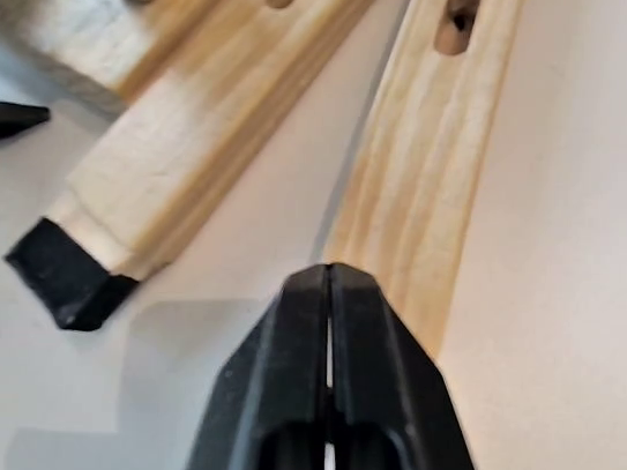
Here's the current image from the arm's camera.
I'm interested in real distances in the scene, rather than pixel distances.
distance from the point at (121, 368) to the point at (77, 183) is roughly six centimetres
Of the point at (121, 368) and the point at (88, 118), the one farther from the camera is the point at (88, 118).
The point at (74, 351) has a depth from the camera of eleven centimetres.
The camera depth at the point at (484, 407) is nine centimetres.
Relative to the camera, the point at (80, 62) sits at a depth of thirteen centimetres.
The distance between the lens and the point at (502, 280) is ten centimetres.
